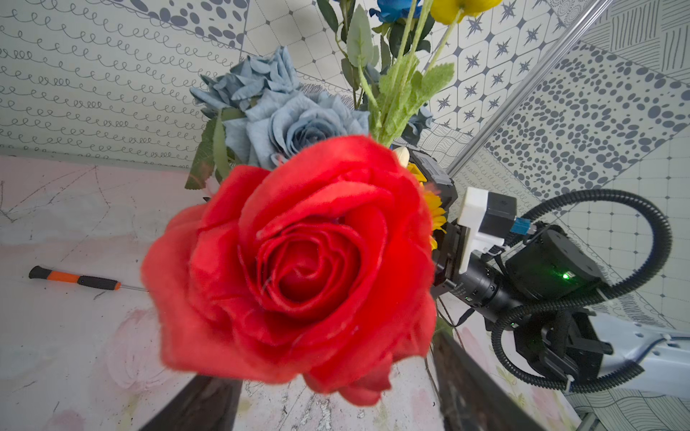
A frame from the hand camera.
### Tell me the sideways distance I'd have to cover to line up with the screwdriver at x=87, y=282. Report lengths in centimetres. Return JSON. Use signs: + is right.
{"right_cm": -35.1}

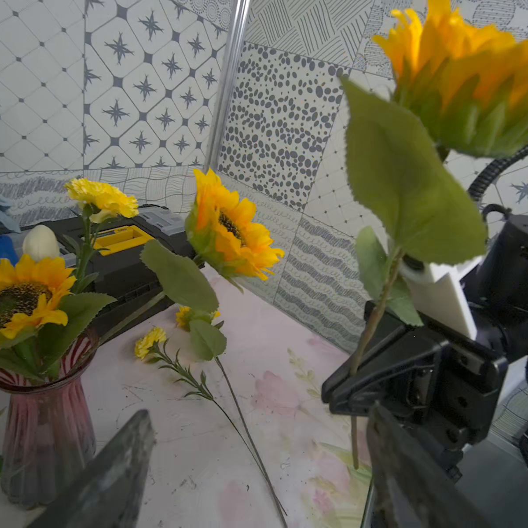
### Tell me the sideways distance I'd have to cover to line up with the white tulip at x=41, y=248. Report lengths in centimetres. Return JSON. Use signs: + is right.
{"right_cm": -24.6}

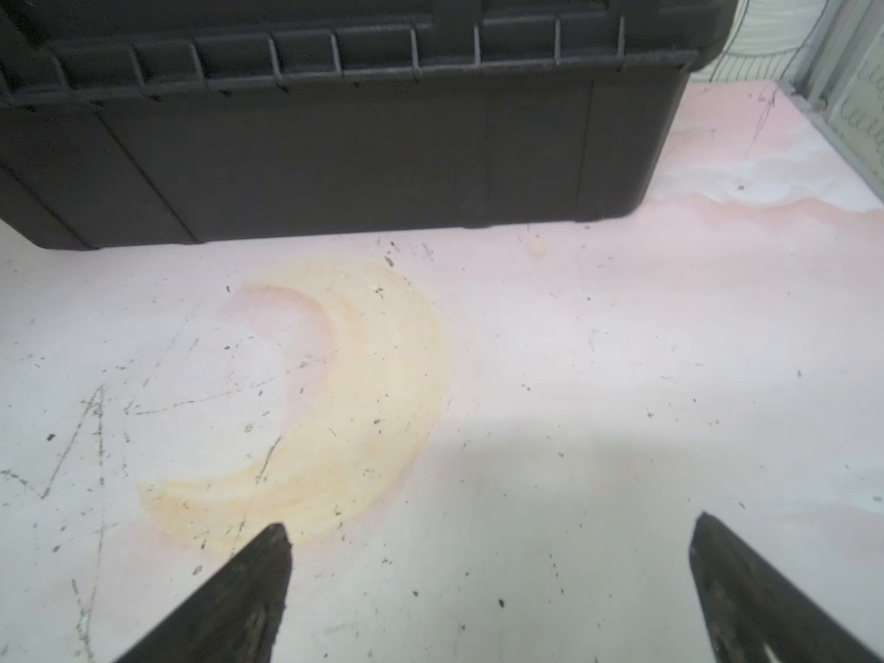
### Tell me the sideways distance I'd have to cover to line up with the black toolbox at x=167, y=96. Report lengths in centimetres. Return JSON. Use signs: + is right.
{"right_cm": -14.3}

